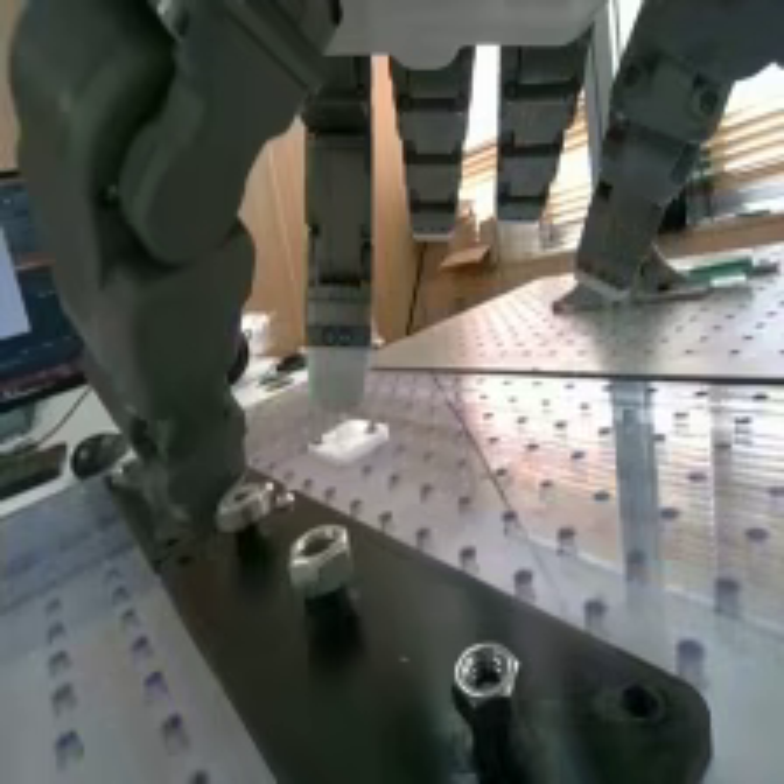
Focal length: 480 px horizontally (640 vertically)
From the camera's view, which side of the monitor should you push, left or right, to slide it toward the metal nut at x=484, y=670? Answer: left
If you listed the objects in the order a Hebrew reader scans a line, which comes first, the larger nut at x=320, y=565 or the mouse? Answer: the larger nut
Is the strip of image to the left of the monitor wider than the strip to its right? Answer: no
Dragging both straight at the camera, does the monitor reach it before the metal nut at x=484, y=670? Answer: no
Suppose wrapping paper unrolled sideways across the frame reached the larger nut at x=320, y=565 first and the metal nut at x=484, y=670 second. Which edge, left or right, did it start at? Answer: left
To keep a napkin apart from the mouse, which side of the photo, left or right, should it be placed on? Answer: right
